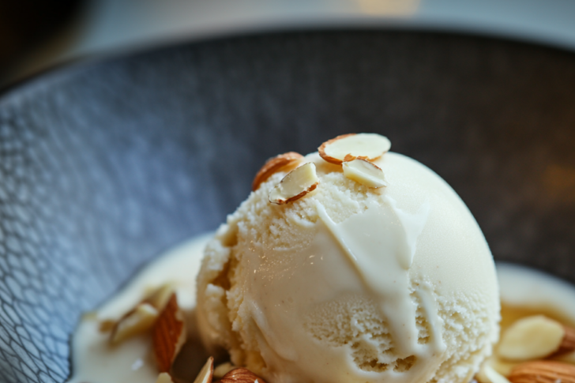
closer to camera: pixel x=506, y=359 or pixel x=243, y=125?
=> Pixel x=506, y=359.
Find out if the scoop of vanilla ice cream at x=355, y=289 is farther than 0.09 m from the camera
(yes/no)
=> Yes.
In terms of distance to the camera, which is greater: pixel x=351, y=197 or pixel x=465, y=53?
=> Pixel x=465, y=53.
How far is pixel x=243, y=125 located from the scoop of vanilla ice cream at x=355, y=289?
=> 0.09 m.
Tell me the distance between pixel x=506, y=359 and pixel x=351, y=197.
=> 0.05 m.
